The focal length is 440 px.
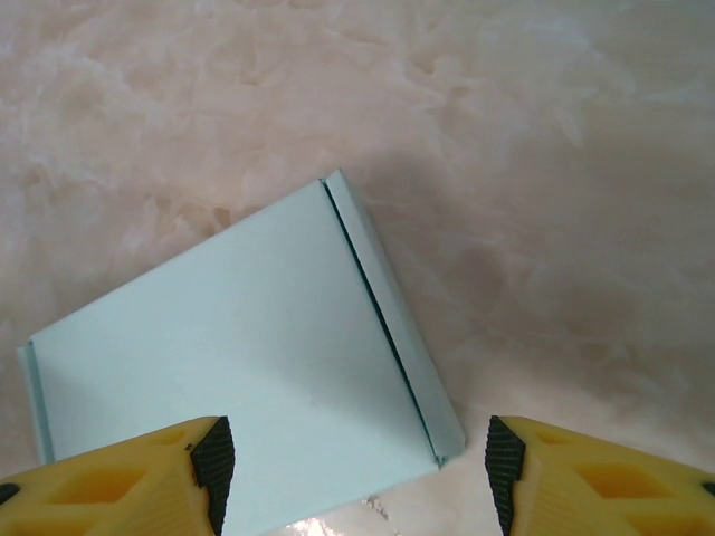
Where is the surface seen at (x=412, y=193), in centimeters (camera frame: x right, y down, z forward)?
(2.3, -3.3, 18.6)

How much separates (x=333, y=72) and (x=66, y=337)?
0.536 ft

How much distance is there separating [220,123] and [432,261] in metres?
0.13

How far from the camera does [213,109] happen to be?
22.2 cm

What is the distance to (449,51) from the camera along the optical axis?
190 mm

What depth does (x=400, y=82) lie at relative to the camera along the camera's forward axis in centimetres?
19.5

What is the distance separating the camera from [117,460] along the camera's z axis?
0.231 feet

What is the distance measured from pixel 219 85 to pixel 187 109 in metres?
0.02

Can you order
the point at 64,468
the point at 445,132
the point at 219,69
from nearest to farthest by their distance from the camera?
the point at 64,468 < the point at 445,132 < the point at 219,69

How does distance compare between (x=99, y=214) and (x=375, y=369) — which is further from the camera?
(x=99, y=214)

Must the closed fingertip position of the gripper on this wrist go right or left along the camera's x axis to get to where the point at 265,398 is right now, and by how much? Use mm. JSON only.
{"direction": "left", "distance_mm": 31}

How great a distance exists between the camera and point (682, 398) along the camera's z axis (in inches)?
5.82

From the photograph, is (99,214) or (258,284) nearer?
(258,284)

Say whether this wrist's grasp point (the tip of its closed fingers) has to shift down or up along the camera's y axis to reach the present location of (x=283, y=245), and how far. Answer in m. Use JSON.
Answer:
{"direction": "up", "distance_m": 0.045}

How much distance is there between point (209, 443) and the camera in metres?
0.08

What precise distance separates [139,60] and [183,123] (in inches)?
2.12

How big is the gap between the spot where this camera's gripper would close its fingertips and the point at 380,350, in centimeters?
4.6

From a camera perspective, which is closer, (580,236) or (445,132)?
(580,236)

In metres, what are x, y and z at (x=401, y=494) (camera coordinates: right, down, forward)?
(0.017, 0.086, 0.169)

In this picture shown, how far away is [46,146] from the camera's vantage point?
25.3 cm

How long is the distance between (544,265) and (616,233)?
0.03m

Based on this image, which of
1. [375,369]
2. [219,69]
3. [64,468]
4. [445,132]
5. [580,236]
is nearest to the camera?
[64,468]

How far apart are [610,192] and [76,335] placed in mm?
215

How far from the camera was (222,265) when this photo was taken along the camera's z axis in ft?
0.52

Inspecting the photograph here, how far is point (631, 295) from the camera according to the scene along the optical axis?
0.16 metres

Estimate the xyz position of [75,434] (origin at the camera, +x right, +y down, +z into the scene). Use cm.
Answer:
(-10.8, 6.2, 16.7)

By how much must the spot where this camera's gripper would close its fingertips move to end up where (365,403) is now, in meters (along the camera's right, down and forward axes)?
(0.002, 0.005, 0.043)
